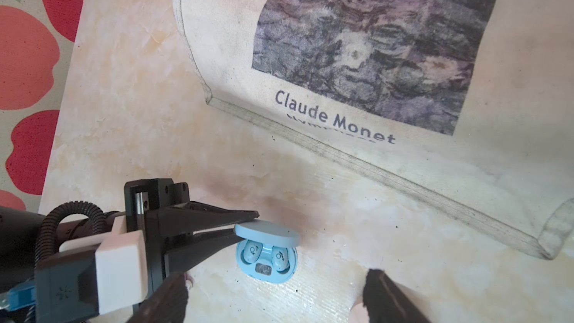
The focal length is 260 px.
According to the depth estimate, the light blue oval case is twenty-two centimetres from the camera.
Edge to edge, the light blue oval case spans five centimetres.
